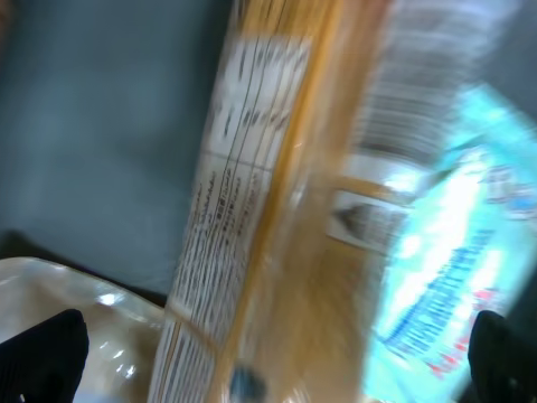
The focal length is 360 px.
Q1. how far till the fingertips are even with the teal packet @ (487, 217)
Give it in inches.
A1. The teal packet @ (487, 217): 2.5 in.

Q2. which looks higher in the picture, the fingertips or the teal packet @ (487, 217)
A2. In the picture, the teal packet @ (487, 217) appears higher than the fingertips.

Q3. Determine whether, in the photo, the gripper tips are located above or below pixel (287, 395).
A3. The gripper tips appear above pixel (287, 395) in the photo.

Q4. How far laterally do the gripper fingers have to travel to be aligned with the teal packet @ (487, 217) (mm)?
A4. Probably 91 mm to the right.

